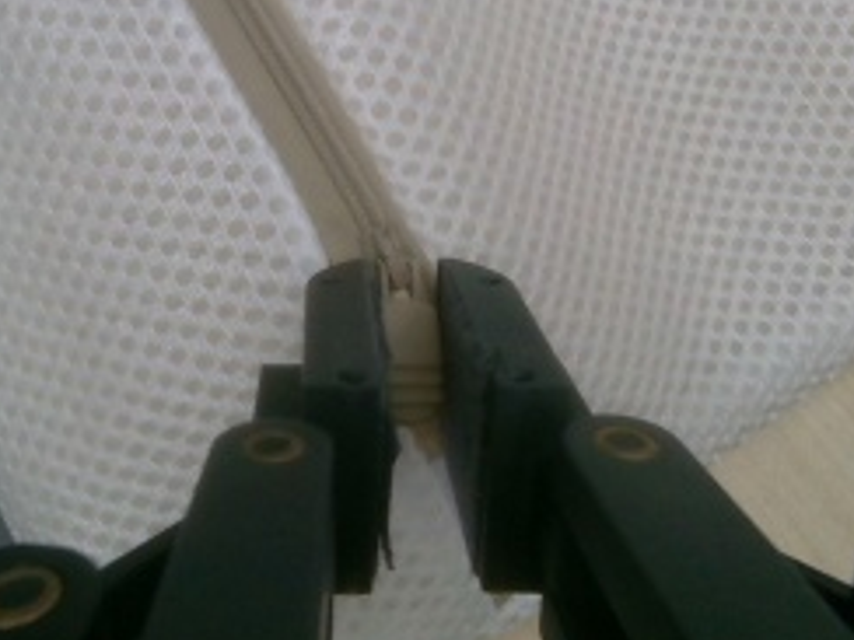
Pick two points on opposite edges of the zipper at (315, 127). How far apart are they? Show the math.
Actual size ≈ 1.1 cm
Edges: (273, 149), (345, 112)
Size in the image = sqrt((345 - 273)^2 + (149 - 112)^2) = 81 px
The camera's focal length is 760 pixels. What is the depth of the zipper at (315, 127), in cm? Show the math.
Distance from the camera = focal length * actual size / size in the image = 760 * 1.1 / 81 = 10.3 cm
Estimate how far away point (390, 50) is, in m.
0.104
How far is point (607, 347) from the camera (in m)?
0.124
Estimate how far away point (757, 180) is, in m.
0.139
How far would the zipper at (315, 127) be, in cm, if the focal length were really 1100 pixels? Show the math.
Distance from the camera = focal length * actual size / size in the image = 1100 * 1.1 / 81 = 14.9 cm
